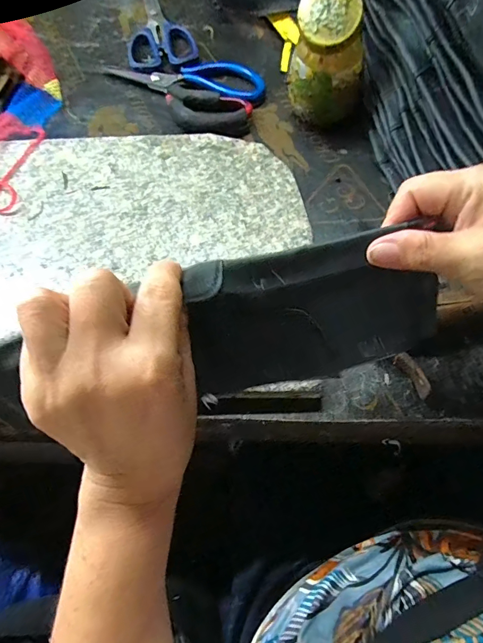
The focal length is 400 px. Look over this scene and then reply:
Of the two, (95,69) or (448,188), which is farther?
(95,69)

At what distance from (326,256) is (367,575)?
0.27 m

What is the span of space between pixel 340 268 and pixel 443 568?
0.834ft

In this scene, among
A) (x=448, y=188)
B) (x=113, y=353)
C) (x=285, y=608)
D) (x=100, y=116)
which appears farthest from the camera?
(x=100, y=116)

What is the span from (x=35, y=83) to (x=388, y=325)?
0.48 metres

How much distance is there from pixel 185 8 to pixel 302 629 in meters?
0.70

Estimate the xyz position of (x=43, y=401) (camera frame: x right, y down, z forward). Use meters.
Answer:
(-0.086, 0.036, 0.179)

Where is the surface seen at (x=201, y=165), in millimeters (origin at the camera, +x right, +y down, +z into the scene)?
(-37, -147, 412)

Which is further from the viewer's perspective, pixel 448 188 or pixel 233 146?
pixel 233 146

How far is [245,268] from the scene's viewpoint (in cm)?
23.7

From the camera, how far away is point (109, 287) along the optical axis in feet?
0.61

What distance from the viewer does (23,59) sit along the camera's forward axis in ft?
1.59

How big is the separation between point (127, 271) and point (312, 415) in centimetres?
19.9

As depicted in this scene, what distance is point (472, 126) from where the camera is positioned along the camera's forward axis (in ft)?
1.03

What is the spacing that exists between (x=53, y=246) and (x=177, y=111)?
19.9 cm

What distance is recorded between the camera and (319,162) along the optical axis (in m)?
0.43

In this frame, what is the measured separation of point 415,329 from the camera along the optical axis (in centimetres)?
24.5

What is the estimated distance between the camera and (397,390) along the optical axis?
0.992 feet

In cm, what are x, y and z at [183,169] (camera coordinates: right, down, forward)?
(-5.4, -14.3, 41.1)

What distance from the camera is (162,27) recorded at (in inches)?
21.39

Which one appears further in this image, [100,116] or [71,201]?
[100,116]

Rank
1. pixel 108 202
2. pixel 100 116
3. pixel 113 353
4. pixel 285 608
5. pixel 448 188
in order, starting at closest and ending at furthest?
pixel 113 353
pixel 448 188
pixel 285 608
pixel 108 202
pixel 100 116

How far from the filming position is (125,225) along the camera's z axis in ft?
1.26
